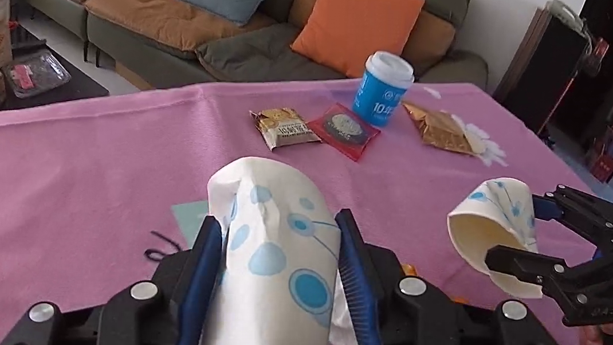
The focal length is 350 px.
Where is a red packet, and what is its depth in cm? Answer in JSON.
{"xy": [340, 128], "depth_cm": 36.5}
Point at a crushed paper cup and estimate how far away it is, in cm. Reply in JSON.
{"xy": [495, 216], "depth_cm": 17.3}
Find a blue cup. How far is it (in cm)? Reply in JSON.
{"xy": [387, 78], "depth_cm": 36.2}
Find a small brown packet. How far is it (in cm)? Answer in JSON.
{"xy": [282, 128], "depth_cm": 32.5}
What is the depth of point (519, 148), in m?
0.48
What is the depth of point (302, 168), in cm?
30.3
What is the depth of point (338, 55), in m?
1.31
